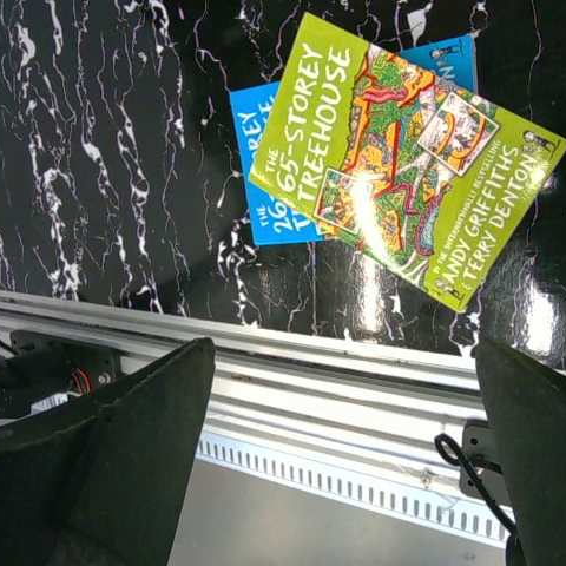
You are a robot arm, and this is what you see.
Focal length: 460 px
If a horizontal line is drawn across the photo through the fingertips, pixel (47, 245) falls above it.
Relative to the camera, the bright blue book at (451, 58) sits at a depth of 12.2 in.
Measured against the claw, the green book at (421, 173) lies right.
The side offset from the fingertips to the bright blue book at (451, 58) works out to 2.8 in right.
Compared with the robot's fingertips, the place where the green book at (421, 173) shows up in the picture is higher.
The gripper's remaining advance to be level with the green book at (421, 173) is 7.0 in.
